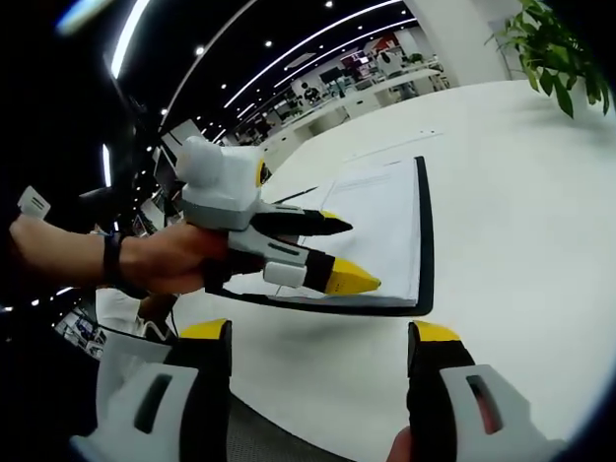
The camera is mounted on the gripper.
d(the folder near (x=386, y=221), the surface at (x=148, y=143)) (cm)	542
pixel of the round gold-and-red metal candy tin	can't see any round gold-and-red metal candy tin
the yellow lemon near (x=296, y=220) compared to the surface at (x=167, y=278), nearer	not in the image
the surface at (x=243, y=402) depth (from camera) (cm)	18
